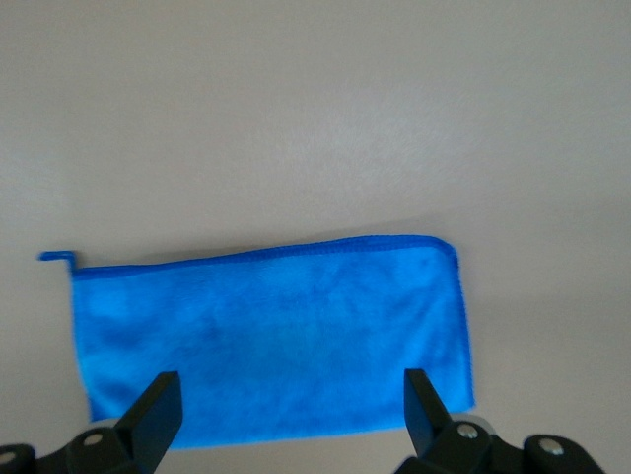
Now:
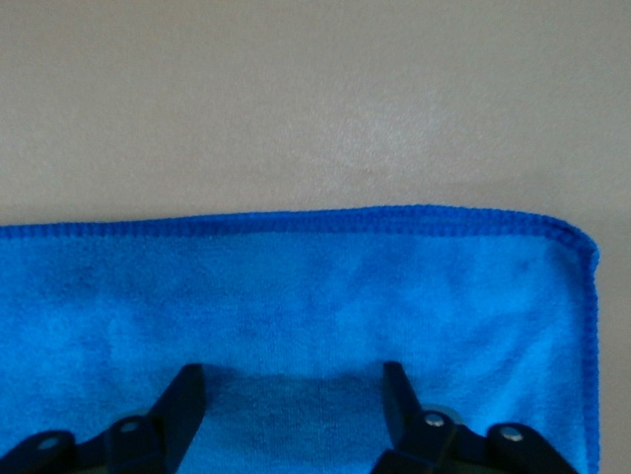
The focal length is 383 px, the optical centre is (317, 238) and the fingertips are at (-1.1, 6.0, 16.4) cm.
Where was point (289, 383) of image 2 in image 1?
[307, 332]
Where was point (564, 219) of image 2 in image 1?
[440, 237]
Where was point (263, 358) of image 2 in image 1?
[293, 320]
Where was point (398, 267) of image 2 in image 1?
[357, 268]
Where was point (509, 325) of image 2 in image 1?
[420, 294]
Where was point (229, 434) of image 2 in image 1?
[278, 361]
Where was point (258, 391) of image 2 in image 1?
[291, 337]
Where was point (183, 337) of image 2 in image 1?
[252, 312]
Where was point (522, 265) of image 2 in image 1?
[423, 262]
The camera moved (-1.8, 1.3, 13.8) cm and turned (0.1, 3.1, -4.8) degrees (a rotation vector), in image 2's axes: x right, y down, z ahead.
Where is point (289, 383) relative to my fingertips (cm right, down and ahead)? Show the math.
In image 1: (307, 332)
Lens distortion: small
Corrected for the turn = (307, 332) rotated by (-0.1, -3.1, 4.8) degrees = (278, 331)
Disparity in y = 331 - 383 = -52 px
Pixels from centre = 331 - 238 = 93 px
Depth = (focal length * move down - pixels from centre * move ahead) / disparity = (383 * 1.3 - 93 * 13.8) / (-52) = (497.9 - 1283.4) / (-52) = -785.5 / (-52) = 15.1 cm
Right of the camera = (x - centre x) * depth / focal length = (289 - 317) * 15.1 / 383 = -1.1 cm
Down from the camera = (y - centre y) * depth / focal length = (383 - 238) * 15.1 / 383 = 5.7 cm
From the fingertips = (right, down, depth) - fingertips = (-1.1, 5.7, 15.1) - (-1.1, 6.0, 16.4) = (0.0, -0.3, -1.3) cm
Between the fingers? yes
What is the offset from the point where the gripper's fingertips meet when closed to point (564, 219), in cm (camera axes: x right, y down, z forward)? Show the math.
In image 1: (440, 237)
Lens distortion: small
Corrected for the turn = (440, 237) rotated by (-0.1, -3.1, 4.8) degrees = (417, 247)
Disparity in x = 417 - 564 = -147 px
Pixels from centre = 417 - 317 = 100 px
Depth = (focal length * move right - pixels from centre * move ahead) / disparity = (383 * (-1.8) - 100 * 13.8) / (-147) = (-689.4 - 1380) / (-147) = -2069.4 / (-147) = 14.1 cm
Right of the camera = (x - centre x) * depth / focal length = (564 - 317) * 14.1 / 383 = 9.1 cm
Down from the camera = (y - centre y) * depth / focal length = (219 - 238) * 14.1 / 383 = -0.7 cm
From the fingertips = (right, down, depth) - fingertips = (9.1, -0.7, 14.1) - (-1.1, 6.0, 16.4) = (10.2, -6.7, -2.3) cm
Between the fingers? no
